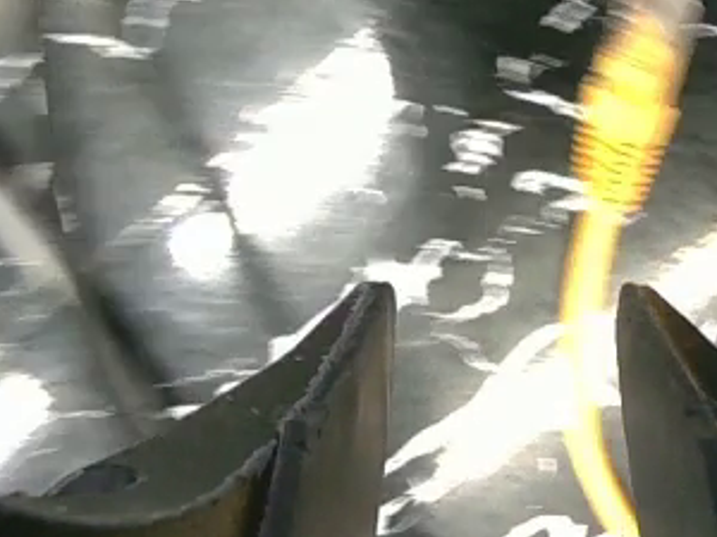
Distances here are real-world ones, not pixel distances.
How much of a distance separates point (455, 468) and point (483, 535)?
20 mm

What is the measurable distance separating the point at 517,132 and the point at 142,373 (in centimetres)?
10.0

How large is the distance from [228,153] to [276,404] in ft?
0.344

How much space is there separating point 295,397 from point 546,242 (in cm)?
10.5

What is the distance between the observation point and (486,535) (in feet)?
0.745

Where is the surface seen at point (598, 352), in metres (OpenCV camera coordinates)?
(0.052, 0.018, 0.201)

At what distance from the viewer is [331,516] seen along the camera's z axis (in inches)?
4.00

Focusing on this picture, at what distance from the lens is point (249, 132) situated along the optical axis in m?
0.193

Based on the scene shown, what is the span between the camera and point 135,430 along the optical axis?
0.748 ft

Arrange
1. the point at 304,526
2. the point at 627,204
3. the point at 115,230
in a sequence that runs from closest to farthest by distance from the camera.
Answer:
the point at 304,526 < the point at 627,204 < the point at 115,230

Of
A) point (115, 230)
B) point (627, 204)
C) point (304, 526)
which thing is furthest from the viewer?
point (115, 230)

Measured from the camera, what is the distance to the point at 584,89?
0.585 ft

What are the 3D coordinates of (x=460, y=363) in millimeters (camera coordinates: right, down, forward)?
(23, 21, 208)

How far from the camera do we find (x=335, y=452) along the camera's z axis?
0.103m

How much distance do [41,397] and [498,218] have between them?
0.112m

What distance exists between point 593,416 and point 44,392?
124mm

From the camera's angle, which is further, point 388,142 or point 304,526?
point 388,142

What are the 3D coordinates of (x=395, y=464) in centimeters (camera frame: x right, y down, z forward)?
(0.9, 4.5, 22.2)

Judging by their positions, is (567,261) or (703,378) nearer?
(703,378)

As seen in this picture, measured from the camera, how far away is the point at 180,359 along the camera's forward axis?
21.8 centimetres

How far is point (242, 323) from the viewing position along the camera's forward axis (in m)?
0.212

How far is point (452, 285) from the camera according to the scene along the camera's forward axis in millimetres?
200
